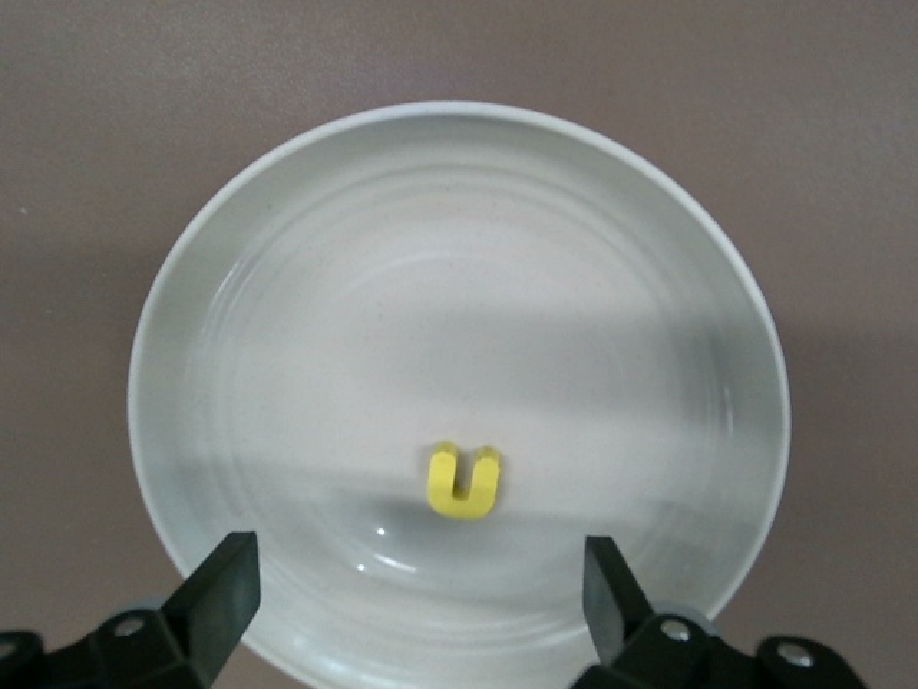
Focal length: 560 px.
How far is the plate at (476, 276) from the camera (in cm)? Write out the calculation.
Actual size ≈ 19.3 cm
Opposite edges: (129, 395), (786, 395)
Apparent size = 786 − 129 = 657 px
Distance = focal length × actual size ÷ apparent size = 560 × 19.3 ÷ 657 = 16.5 cm
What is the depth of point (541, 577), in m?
0.196
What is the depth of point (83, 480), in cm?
20.6
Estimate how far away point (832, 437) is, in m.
0.184
